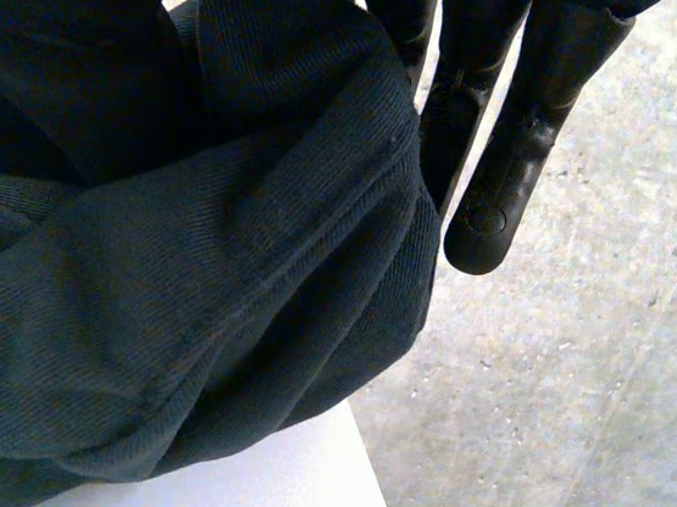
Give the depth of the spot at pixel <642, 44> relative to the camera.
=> 0.536 metres
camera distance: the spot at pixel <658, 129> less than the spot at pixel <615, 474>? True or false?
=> True
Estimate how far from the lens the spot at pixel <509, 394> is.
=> 0.648 metres
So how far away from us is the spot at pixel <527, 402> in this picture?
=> 0.658 metres
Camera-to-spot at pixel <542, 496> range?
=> 0.722 metres
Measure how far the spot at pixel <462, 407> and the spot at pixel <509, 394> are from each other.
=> 0.066 metres
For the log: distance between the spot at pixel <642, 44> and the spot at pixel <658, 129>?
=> 0.100 metres
